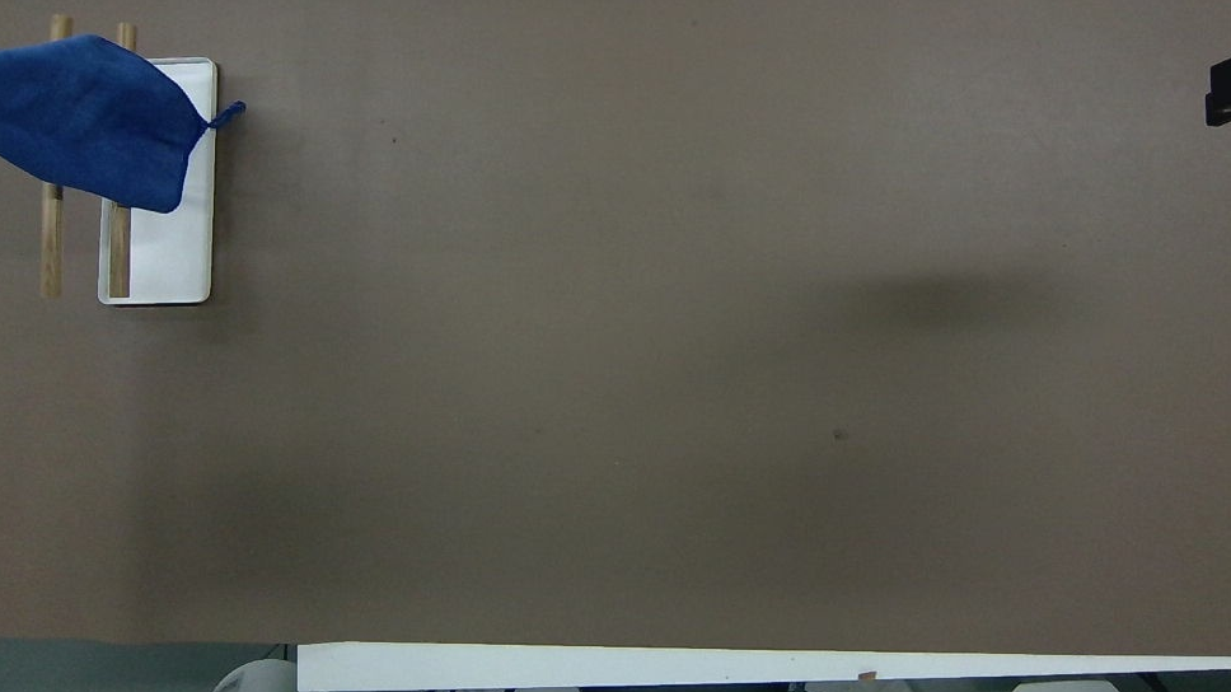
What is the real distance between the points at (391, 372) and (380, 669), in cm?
27.8
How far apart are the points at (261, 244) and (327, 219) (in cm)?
6.8
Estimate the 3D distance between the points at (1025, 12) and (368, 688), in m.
0.918
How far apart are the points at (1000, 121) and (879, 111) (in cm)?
12.0
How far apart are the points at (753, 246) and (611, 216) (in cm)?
14.3
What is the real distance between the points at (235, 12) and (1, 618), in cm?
61.8
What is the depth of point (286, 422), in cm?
82.9
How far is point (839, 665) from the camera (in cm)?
82.0
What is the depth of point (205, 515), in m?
0.818
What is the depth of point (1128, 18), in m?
0.876
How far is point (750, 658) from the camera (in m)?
0.817
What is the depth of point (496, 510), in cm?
83.1
